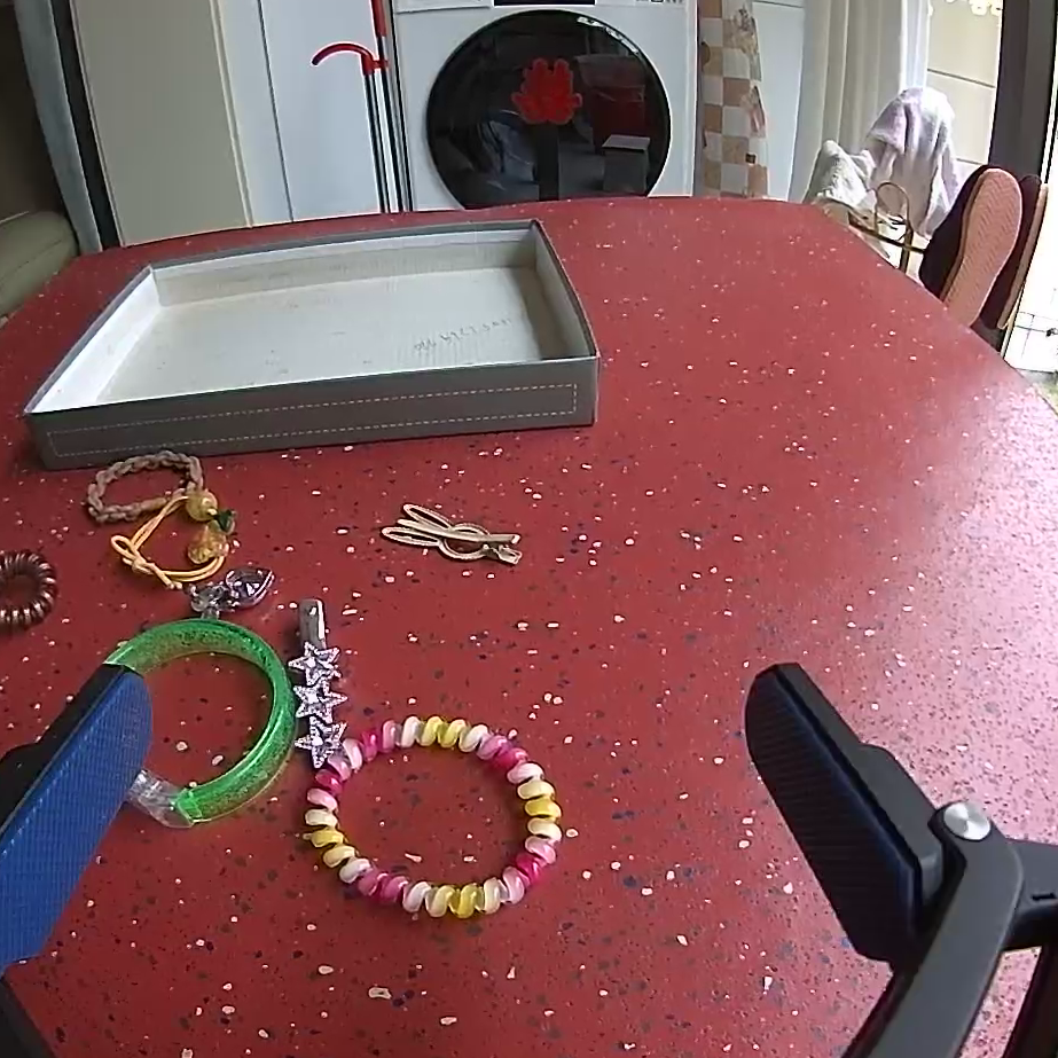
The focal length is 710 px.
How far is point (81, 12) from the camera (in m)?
0.899
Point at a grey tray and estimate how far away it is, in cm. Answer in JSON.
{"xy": [316, 409], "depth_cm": 32.4}
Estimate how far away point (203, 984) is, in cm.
14.5
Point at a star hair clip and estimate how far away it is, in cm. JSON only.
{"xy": [319, 692], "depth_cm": 21.6}
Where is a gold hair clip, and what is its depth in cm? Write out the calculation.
Position in the image: (454, 538)
Edges: (397, 521), (519, 557)
Apparent span = sqrt((519 - 397)^2 + (557 - 521)^2) = 127 px
Actual span ≈ 5.3 cm
Depth = focal length * actual span / apparent span = 710 * 5.3 / 127 = 29.6 cm
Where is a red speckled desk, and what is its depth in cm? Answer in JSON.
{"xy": [867, 492], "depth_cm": 27.8}
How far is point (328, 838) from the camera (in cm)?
17.7
